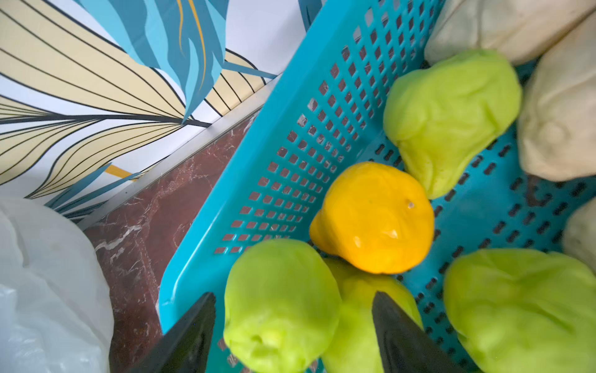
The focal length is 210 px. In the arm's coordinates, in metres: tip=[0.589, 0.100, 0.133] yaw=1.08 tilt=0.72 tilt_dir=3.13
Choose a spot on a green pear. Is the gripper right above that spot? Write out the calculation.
Green pear: at (280, 306)
Spot straight below the gripper: (300, 297)
Offset right in the picture ≈ -0.008 m
Offset up in the picture ≈ -0.003 m
Picture right, in the arm's axes = (cos(yaw), sin(yaw)) = (cos(1.08), sin(1.08)) = (0.471, 0.882)
Picture up, in the arm's axes = (-sin(yaw), cos(yaw)) = (-0.882, 0.471)
Move = offset right × picture right + offset up × picture up = -0.008 × (0.471, 0.882) + (-0.003) × (-0.882, 0.471) = (-0.001, -0.008) m
Target = tip + move = (0.589, 0.100) + (-0.001, -0.008) = (0.588, 0.092) m
Distance to move = √((-0.001)² + (-0.008)²) = 0.008 m
Lined up (within 0.02 m)? 0.008 < 0.02, so yes
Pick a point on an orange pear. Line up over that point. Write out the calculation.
Orange pear: at (373, 219)
Spot straight below the gripper: (300, 297)
Offset right in the picture ≈ 0.034 m
Offset up in the picture ≈ 0.035 m
Picture right, in the arm's axes = (cos(yaw), sin(yaw)) = (cos(1.08), sin(1.08)) = (0.471, 0.882)
Picture up, in the arm's axes = (-sin(yaw), cos(yaw)) = (-0.882, 0.471)
Move = offset right × picture right + offset up × picture up = 0.034 × (0.471, 0.882) + 0.035 × (-0.882, 0.471) = (-0.015, 0.046) m
Target = tip + move = (0.589, 0.100) + (-0.015, 0.046) = (0.574, 0.146) m
Distance to move = √((-0.015)² + 0.046²) = 0.048 m
Lined up before the move (within 0.02 m)? 0.048 ≥ 0.02, so no
